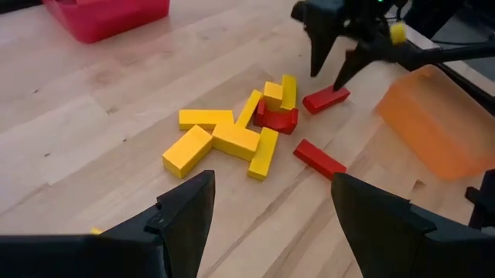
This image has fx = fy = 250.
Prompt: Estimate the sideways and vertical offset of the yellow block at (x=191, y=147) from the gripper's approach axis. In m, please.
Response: 0.082 m to the left, then 0.057 m down

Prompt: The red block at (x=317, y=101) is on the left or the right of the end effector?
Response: right

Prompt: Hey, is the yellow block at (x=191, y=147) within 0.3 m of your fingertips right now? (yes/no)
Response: yes

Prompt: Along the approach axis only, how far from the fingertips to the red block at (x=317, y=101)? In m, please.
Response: around 0.316 m

